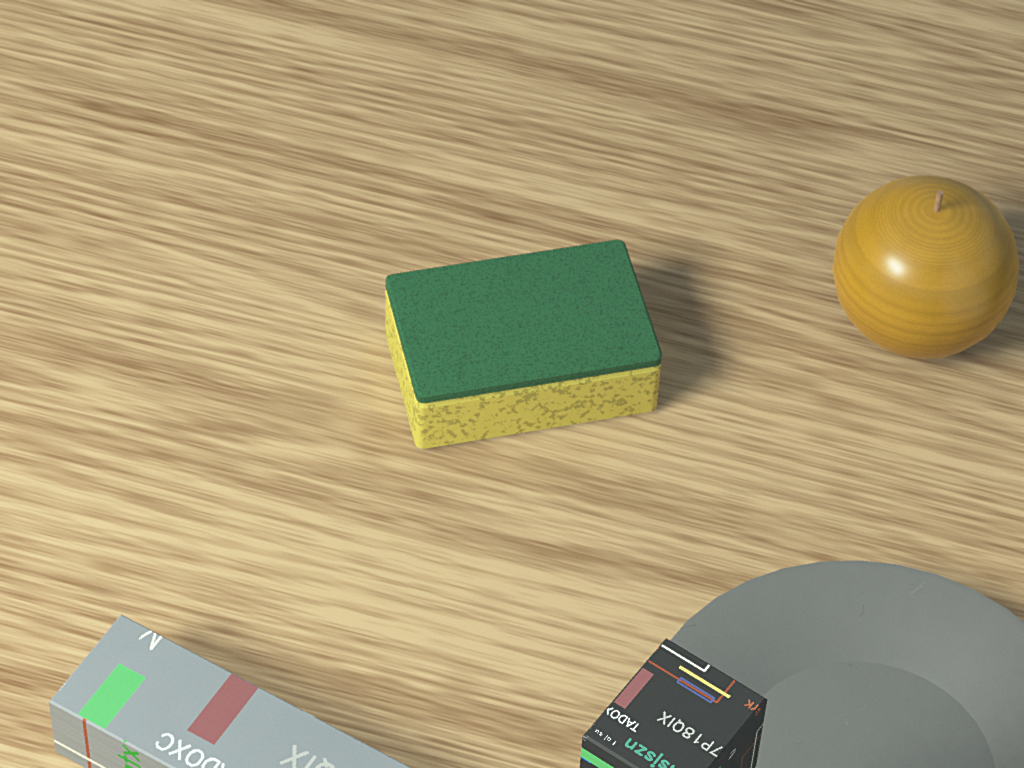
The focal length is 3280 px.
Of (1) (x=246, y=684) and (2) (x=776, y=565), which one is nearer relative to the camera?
(1) (x=246, y=684)

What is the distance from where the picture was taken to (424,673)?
1.238m

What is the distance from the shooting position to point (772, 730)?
122.2 centimetres

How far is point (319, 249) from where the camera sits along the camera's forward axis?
1.369 meters

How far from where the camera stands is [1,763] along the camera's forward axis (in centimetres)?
120.7

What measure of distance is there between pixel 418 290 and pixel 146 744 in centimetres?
23.5

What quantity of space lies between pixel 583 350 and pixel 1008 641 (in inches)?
7.94

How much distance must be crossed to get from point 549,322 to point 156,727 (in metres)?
0.240

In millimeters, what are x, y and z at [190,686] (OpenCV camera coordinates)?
(-117, 110, 1189)

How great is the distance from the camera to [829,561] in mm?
1255

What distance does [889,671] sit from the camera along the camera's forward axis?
1.241 meters

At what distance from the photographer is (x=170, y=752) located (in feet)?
3.843

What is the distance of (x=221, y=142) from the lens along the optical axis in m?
1.406

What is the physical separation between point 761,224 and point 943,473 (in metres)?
0.147

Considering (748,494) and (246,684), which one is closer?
(246,684)

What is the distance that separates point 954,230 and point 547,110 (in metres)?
0.212

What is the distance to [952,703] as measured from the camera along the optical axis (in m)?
1.232

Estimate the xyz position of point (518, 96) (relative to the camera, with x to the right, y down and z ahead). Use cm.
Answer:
(0.3, -12.5, 142.8)

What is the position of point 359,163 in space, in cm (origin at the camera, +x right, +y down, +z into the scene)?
(-6.5, -9.4, 140.1)

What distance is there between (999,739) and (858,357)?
192 millimetres

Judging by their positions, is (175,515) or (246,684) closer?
(246,684)
